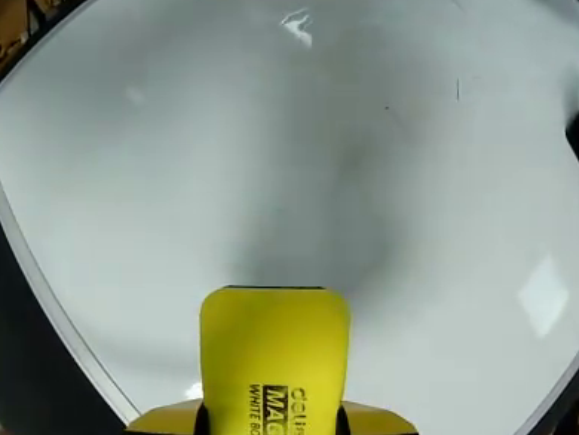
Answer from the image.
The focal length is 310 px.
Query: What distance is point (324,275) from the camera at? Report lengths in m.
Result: I'd say 0.183 metres.
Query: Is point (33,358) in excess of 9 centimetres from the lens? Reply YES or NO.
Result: YES
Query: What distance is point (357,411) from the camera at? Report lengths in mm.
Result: Its depth is about 84 millimetres.
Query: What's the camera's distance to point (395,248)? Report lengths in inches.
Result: Somewhere near 7.3 inches.
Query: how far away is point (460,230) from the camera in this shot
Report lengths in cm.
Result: Depth: 19.0 centimetres.
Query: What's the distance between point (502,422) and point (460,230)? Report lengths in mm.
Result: Close to 163 millimetres.
